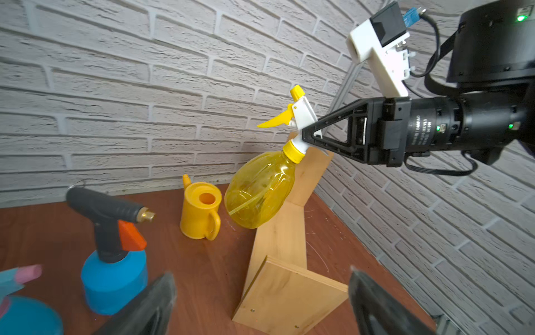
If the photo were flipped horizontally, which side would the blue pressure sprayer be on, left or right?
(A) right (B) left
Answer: A
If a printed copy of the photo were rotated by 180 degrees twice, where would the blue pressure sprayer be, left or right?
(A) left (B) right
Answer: A
